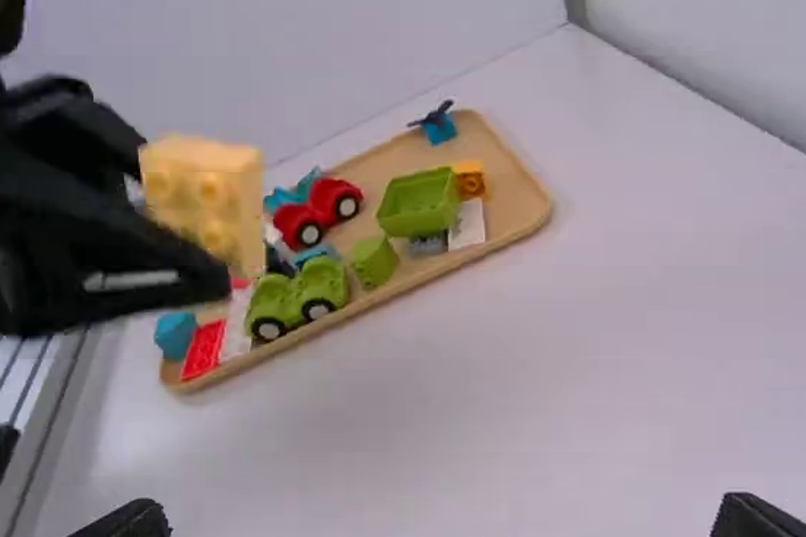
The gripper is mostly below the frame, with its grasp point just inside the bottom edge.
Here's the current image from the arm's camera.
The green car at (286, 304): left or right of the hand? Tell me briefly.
left
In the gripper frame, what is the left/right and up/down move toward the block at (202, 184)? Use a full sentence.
The gripper should go 2.8 inches to the left and 1.4 inches up.
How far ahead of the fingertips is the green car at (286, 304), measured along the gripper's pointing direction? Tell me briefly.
14.8 inches more.
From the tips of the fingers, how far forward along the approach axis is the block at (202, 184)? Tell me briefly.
That'd be 4.0 inches.
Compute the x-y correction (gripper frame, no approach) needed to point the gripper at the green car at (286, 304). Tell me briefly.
Go 5.2 inches to the left and 5.1 inches down.
